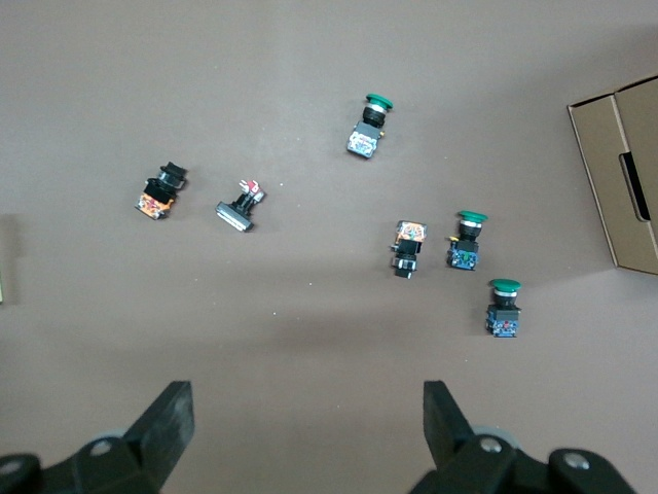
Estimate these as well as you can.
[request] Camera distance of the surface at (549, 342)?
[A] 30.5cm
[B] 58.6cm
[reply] B
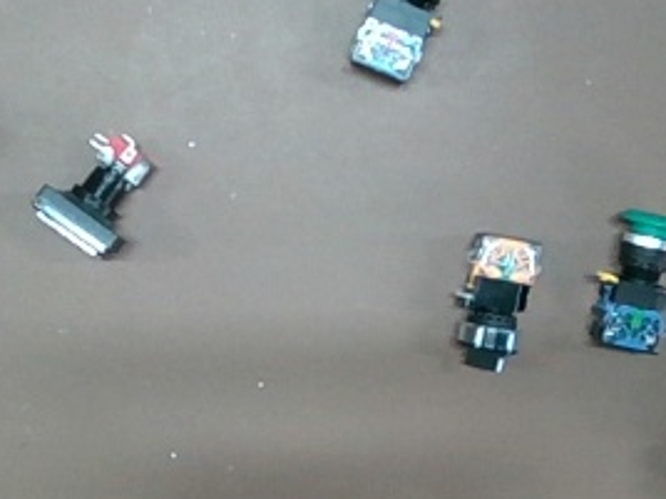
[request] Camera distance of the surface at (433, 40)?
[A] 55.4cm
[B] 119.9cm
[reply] A
